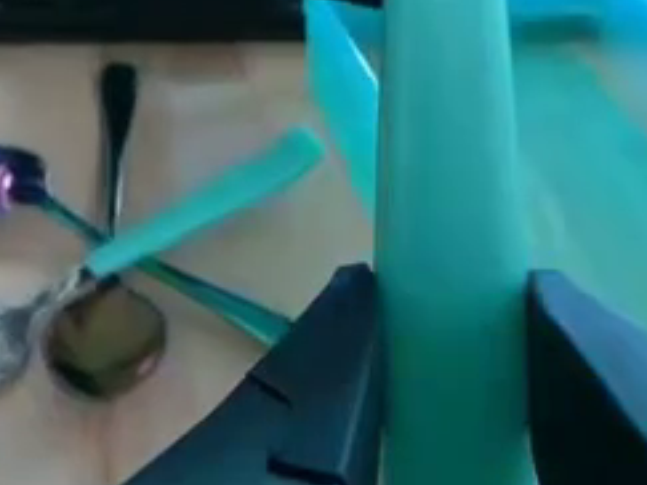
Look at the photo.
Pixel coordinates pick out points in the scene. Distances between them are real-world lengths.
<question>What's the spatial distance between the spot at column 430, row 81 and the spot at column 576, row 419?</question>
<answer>1.6 in</answer>
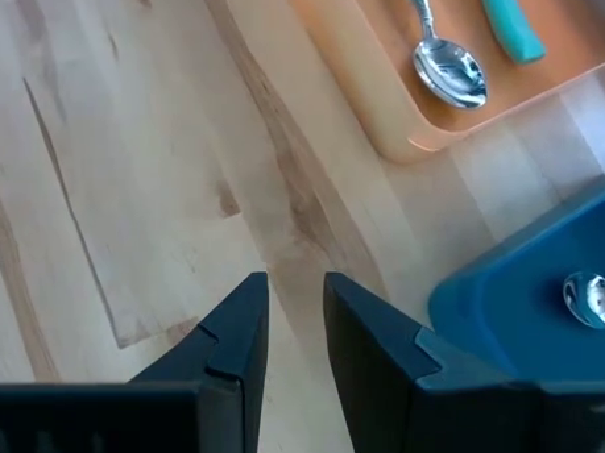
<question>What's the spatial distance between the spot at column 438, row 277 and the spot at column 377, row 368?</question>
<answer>7.5 in</answer>
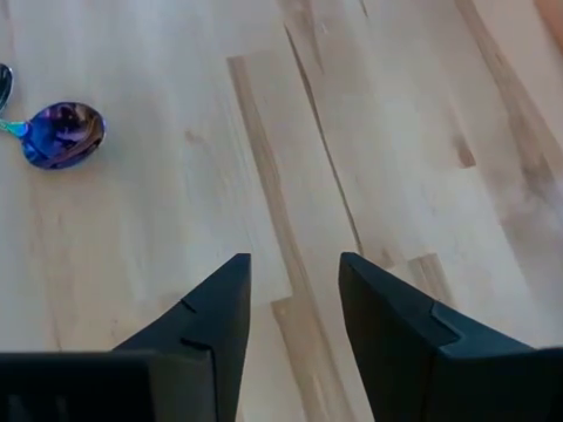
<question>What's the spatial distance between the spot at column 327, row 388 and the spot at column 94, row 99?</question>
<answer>8.7 in</answer>
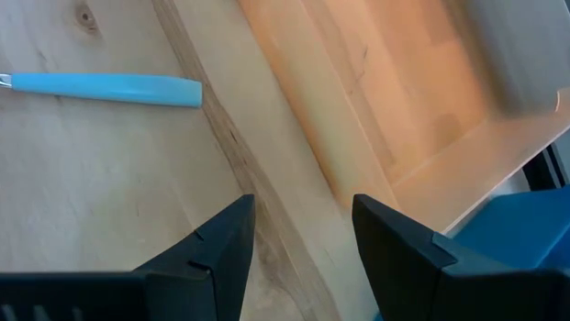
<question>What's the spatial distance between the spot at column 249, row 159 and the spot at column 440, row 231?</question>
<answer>4.4 in</answer>
